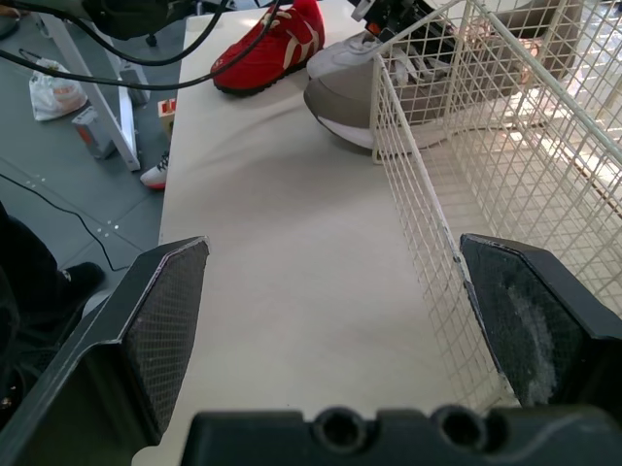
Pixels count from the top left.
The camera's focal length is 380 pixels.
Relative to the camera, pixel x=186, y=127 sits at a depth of 42.7 cm.
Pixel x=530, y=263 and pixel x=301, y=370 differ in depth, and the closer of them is pixel x=530, y=263.
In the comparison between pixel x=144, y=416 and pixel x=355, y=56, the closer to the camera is pixel x=144, y=416.
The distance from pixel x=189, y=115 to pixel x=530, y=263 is 43.8 cm.
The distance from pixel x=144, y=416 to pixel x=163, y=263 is 2.8 cm.
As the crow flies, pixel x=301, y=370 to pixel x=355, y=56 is 33.3 cm.
